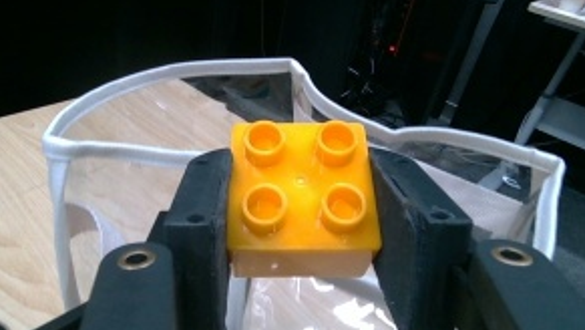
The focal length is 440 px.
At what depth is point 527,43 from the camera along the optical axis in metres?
1.781

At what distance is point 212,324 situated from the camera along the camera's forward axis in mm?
73

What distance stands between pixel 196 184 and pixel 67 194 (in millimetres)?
166

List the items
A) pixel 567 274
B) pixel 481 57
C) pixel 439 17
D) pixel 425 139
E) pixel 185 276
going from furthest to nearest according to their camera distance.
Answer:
pixel 481 57 → pixel 439 17 → pixel 567 274 → pixel 425 139 → pixel 185 276

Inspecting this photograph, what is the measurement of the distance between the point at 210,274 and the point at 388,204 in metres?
0.037

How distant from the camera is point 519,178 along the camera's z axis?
27.3cm

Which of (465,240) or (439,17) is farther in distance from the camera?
(439,17)

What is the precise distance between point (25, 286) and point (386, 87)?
1.973 metres

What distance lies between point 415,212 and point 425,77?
5.979 feet

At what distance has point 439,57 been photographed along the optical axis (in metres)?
1.655

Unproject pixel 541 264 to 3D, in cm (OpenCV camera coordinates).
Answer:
(3.6, 1.4, 6.6)

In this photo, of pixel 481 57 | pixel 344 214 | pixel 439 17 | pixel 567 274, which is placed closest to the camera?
pixel 344 214

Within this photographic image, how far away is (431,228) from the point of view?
0.071 meters

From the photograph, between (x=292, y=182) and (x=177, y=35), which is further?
(x=177, y=35)

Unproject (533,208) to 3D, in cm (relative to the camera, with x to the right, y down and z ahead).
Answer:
(13.9, 2.5, 26.2)

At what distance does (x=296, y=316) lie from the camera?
37.6cm

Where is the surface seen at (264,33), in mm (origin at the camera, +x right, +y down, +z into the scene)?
(-108, -502, 1649)

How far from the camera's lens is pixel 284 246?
0.090 m

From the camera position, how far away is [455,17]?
154.4 centimetres

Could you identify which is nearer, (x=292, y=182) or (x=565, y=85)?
(x=292, y=182)

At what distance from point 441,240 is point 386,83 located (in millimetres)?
2145

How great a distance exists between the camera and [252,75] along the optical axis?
0.999 ft

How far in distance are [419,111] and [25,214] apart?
5.343 ft
